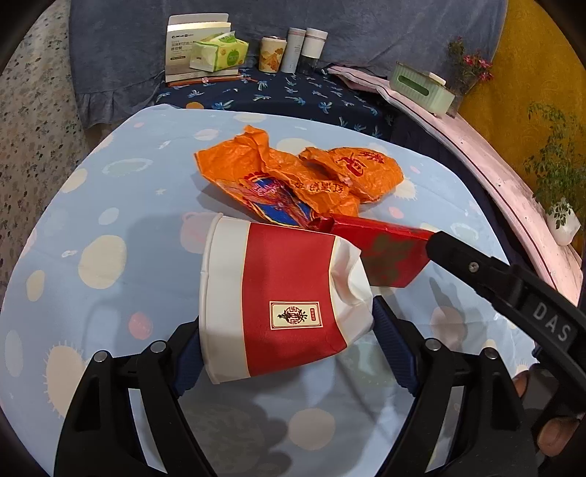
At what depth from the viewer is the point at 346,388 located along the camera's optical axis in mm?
117

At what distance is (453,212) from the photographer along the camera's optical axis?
269 millimetres

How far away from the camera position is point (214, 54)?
1.295 feet

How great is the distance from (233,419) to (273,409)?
0.97 inches

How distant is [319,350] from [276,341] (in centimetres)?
2.2

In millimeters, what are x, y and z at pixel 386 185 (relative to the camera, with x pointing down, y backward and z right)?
(-55, -221, 98)

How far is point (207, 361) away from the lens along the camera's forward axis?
82mm

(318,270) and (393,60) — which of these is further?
(393,60)

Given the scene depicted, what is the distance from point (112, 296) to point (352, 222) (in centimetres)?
17.4

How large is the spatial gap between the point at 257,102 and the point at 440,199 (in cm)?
40.2

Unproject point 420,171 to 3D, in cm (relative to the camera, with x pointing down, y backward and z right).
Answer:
(-10.8, -31.3, 20.5)

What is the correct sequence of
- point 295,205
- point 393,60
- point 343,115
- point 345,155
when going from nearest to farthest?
1. point 295,205
2. point 345,155
3. point 343,115
4. point 393,60

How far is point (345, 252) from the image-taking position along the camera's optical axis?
0.399ft

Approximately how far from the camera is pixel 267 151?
18.7cm

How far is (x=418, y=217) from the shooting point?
0.772 feet

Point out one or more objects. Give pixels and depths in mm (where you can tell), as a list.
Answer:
- crushed red-and-white paper cup (282, 301): 104 mm
- blue spotted tablecloth (92, 220)
- orange wrapper (293, 180): 192 mm

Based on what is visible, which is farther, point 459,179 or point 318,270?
point 459,179

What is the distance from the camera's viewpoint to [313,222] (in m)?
0.152
